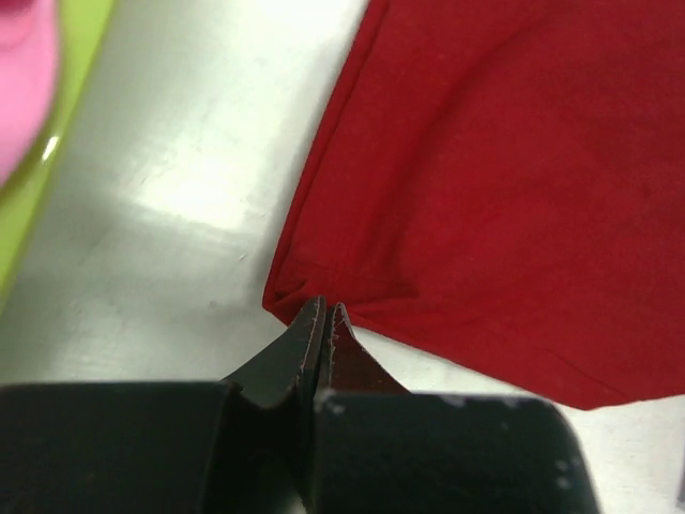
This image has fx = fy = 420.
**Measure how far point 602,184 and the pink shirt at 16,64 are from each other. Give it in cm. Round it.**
It comes to 27 centimeters.

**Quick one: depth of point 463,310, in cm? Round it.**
It's about 21 centimeters away.

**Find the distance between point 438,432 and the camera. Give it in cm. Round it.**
I'd say 3 centimeters.

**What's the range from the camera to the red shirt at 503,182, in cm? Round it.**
21 centimeters.

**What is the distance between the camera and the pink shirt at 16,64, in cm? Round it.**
About 13 centimeters.

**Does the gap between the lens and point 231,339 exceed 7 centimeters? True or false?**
True

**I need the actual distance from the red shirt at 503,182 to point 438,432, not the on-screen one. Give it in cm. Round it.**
approx 20 centimeters

